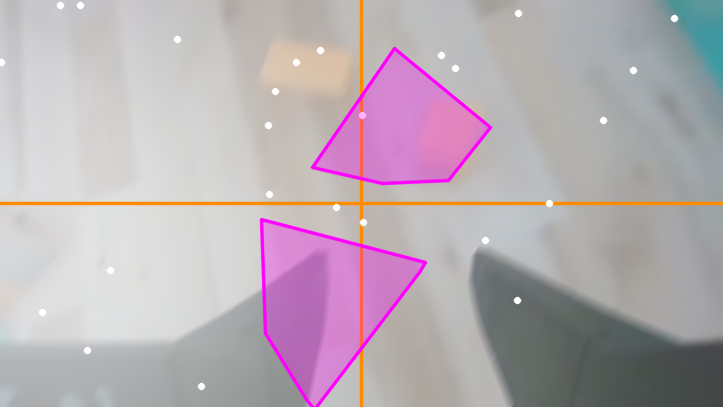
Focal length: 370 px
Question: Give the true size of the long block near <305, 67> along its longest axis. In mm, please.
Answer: about 62 millimeters

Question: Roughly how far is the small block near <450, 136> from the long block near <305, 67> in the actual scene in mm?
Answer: about 112 millimeters

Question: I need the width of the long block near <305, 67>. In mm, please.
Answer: about 36 millimeters

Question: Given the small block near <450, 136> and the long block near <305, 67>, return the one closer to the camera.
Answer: the small block

